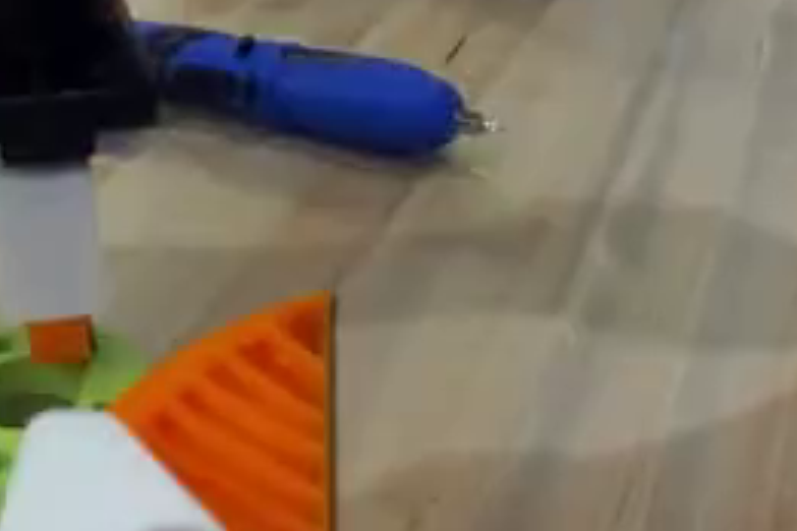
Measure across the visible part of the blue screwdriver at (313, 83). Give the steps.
Real size: about 4.5 cm
Edge pixels: (304, 136), (319, 49)
Size in the image = sqrt((319 - 304)^2 + (136 - 49)^2) = 88 px
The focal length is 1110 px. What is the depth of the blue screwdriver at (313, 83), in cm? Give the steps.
Depth = focal length * real size / size in the image = 1110 * 4.5 / 88 = 56.8 cm
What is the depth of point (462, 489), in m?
0.387
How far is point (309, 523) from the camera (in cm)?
14.3
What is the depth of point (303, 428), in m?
0.158
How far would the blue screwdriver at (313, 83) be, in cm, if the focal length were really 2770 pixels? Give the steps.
Depth = focal length * real size / size in the image = 2770 * 4.5 / 88 = 141.6 cm
